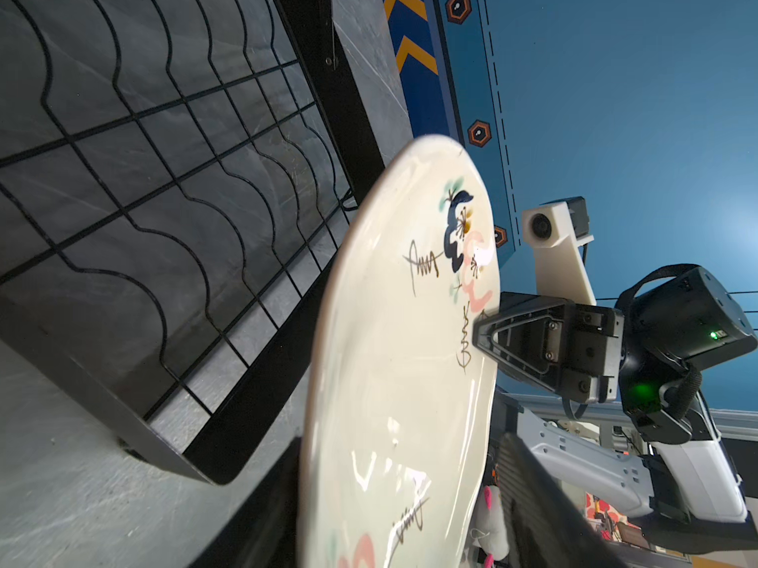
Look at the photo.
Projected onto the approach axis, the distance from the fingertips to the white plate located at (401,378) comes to 4.6 centimetres.
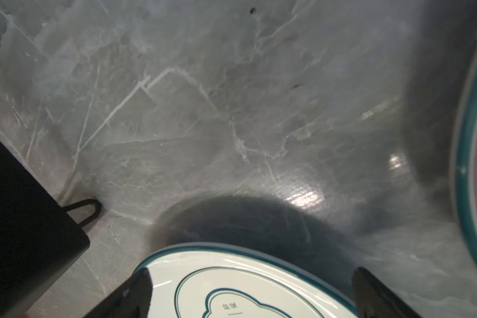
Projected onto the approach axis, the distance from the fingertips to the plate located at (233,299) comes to 2.6 centimetres.
